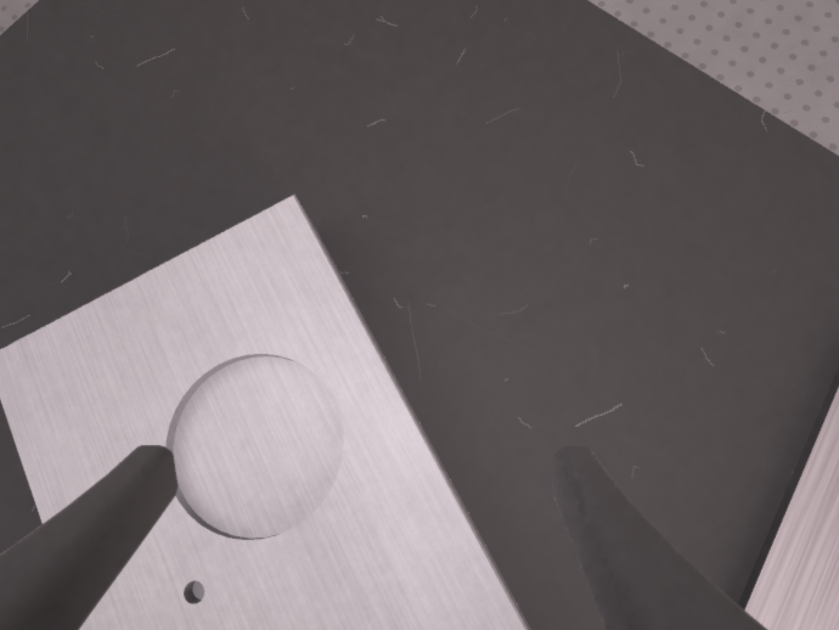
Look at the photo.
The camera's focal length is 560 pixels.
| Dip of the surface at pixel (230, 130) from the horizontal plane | 0° |
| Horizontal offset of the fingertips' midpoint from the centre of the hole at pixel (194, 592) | 5 centimeters |
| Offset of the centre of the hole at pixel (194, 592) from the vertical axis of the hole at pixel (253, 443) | 3 centimeters |
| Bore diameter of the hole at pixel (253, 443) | 4 centimeters |
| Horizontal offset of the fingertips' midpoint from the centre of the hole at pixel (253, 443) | 3 centimeters |
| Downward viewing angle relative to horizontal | 75° |
